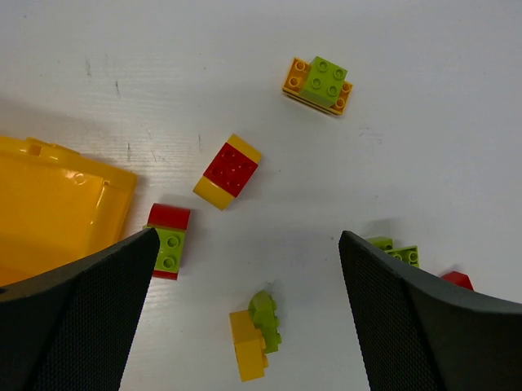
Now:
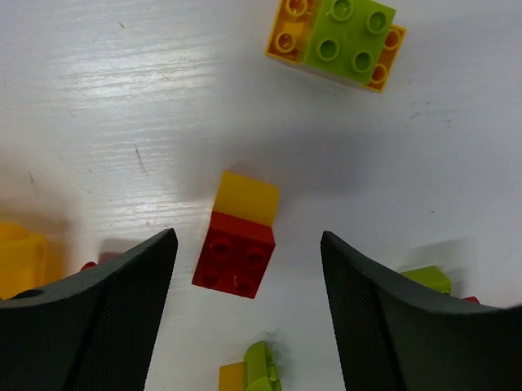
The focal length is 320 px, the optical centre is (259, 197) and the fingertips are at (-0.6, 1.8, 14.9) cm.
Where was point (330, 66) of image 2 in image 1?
[317, 90]
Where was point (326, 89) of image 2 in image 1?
[312, 113]
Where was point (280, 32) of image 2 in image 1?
[291, 77]
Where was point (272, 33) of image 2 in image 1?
[287, 78]
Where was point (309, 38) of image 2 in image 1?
[306, 80]
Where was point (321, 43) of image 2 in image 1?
[313, 79]
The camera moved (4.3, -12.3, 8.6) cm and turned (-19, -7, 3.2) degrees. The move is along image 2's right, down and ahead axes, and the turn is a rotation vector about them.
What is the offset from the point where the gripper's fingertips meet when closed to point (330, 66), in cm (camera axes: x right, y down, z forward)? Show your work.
Match in image 1: (317, 90)
Lens distortion: small
Without the rotation = (317, 90) rotated by (19, 7, -3.2) degrees = (364, -61)
Parallax in y = -61 − 66 = -127 px
Pixels from centre = -61 − 197 = -258 px
Depth = (focal length × move down − pixels from centre × move ahead) ÷ parallax = (320 × (-12.3) − (-258) × 8.6) ÷ (-127) = (-3936 − (-2218.8)) ÷ (-127) = -1717.2 ÷ (-127) = 13.5 cm
Right of the camera = (x − centre x) × depth ÷ focal length = (330 − 259) × 13.5 ÷ 320 = 3.0 cm
Down from the camera = (y − centre y) × depth ÷ focal length = (66 − 197) × 13.5 ÷ 320 = -5.5 cm
From the fingertips = (right, down, depth) − fingertips = (3.0, -5.5, 13.5) − (-0.6, 1.8, 14.9) = (3.6, -7.3, -1.4) cm
Would the fingertips close on that exact spot? no
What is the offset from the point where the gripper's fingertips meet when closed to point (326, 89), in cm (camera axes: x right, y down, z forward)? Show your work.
Match in image 1: (312, 113)
Lens distortion: small
Without the rotation = (312, 113) rotated by (19, 7, -3.2) degrees = (357, -27)
Parallax in y = -27 − 89 = -116 px
Pixels from centre = -27 − 197 = -224 px
Depth = (focal length × move down − pixels from centre × move ahead) ÷ parallax = (320 × (-12.3) − (-224) × 8.6) ÷ (-116) = (-3936 − (-1926.4)) ÷ (-116) = -2009.6 ÷ (-116) = 17.3 cm
Right of the camera = (x − centre x) × depth ÷ focal length = (326 − 259) × 17.3 ÷ 320 = 3.6 cm
Down from the camera = (y − centre y) × depth ÷ focal length = (89 − 197) × 17.3 ÷ 320 = -5.8 cm
From the fingertips = (right, down, depth) − fingertips = (3.6, -5.8, 17.3) − (-0.6, 1.8, 14.9) = (4.2, -7.6, 2.4) cm
Would the fingertips close on that exact spot? no
